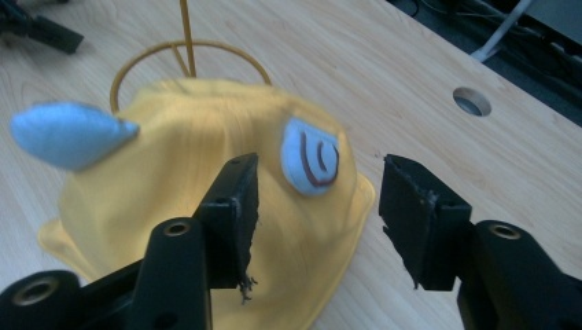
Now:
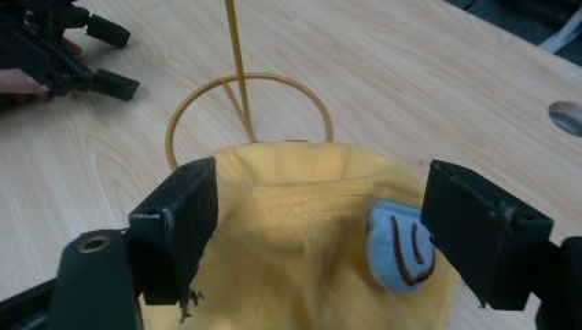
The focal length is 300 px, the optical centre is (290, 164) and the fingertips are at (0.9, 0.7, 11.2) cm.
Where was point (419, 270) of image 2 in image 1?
[322, 175]
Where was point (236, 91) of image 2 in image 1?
[184, 55]
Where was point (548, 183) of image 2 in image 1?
[447, 148]
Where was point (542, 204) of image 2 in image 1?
[441, 163]
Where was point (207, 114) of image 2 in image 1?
[155, 74]
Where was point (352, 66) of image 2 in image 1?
[295, 43]
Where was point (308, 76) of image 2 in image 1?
[254, 48]
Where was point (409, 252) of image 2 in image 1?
[315, 160]
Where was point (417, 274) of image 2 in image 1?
[321, 178]
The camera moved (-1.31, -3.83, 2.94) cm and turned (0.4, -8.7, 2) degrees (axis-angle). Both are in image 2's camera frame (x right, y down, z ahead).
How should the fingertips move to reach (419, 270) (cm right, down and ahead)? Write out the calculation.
In image 1: (322, 175)
Lens distortion: small
Without the rotation = (322, 175) rotated by (-0.4, 8.7, -2) degrees = (370, 175)
Shift in y = 175 - 270 = -95 px
Pixels from centre = 175 - 164 = 11 px
Depth = (focal length * move down - pixels from centre * move ahead) / shift = (300 * (-3.83) - 11 * 2.94) / (-95) = (-1149 - 32.34) / (-95) = -1181.34 / (-95) = 12.4 cm
Right of the camera = (x - centre x) * depth / focal length = (419 - 290) * 12.4 / 300 = 5.3 cm
Down from the camera = (y - centre y) * depth / focal length = (270 - 164) * 12.4 / 300 = 4.4 cm
From the fingertips = (right, down, depth) - fingertips = (5.3, 4.4, 12.4) - (0.9, 0.7, 11.2) = (4.4, 3.7, 1.2) cm
Between the fingers? no
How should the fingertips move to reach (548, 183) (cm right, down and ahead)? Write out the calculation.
In image 1: (447, 148)
Lens distortion: small
Without the rotation = (447, 148) rotated by (-0.4, 8.7, -2) degrees = (510, 142)
Shift in y = 142 - 183 = -41 px
Pixels from centre = 142 - 164 = -22 px
Depth = (focal length * move down - pixels from centre * move ahead) / shift = (300 * (-3.83) - (-22) * 2.94) / (-41) = (-1149 - (-64.68)) / (-41) = -1084.32 / (-41) = 26.4 cm
Right of the camera: about 23.0 cm
Down from the camera: about 1.7 cm
From the fingertips = (right, down, depth) - fingertips = (23.0, 1.7, 26.4) - (0.9, 0.7, 11.2) = (22.1, 1.0, 15.2) cm
Between the fingers? no
